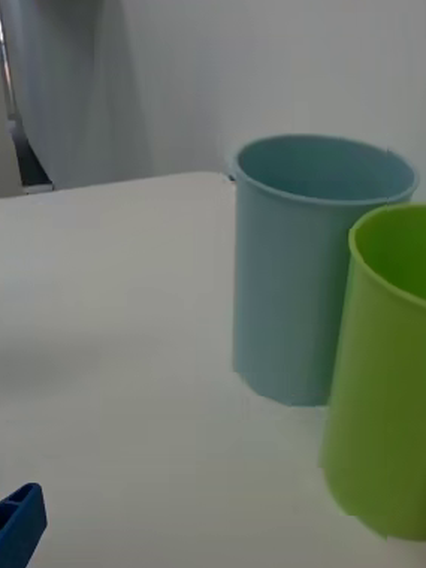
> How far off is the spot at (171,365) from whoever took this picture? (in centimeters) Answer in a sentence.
Along the camera's viewing axis, the spot at (171,365) is 62.7 centimeters out.
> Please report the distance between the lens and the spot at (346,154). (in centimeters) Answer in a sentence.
The estimated depth of the spot at (346,154) from the camera is 58.5 centimeters.
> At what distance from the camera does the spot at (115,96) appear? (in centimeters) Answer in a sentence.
The camera is separated from the spot at (115,96) by 165.3 centimeters.
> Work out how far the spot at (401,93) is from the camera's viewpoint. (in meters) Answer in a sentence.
Looking through the camera, the spot at (401,93) is about 0.659 meters away.
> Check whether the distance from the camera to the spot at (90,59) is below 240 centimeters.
yes
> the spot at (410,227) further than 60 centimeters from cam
no
